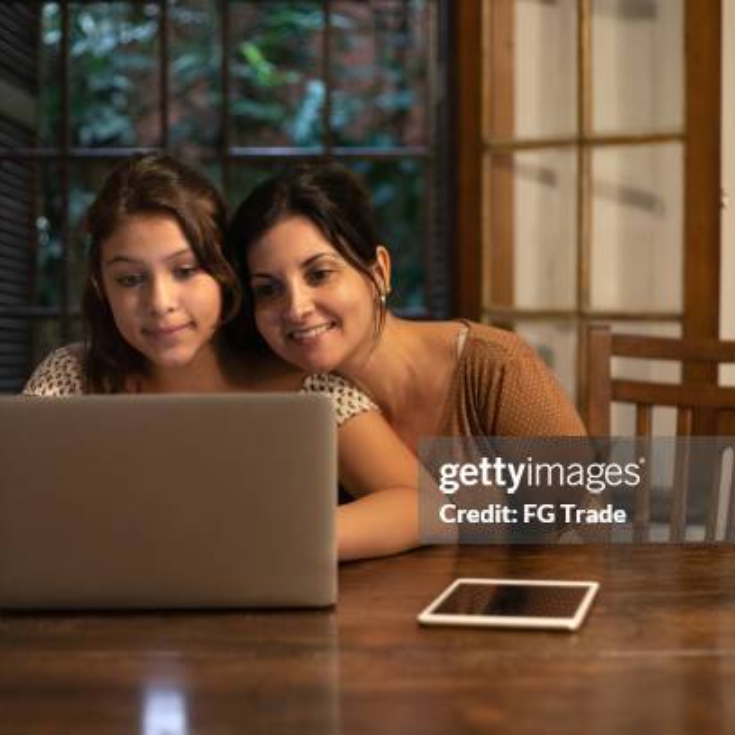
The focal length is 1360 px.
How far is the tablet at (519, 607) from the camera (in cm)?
118.2
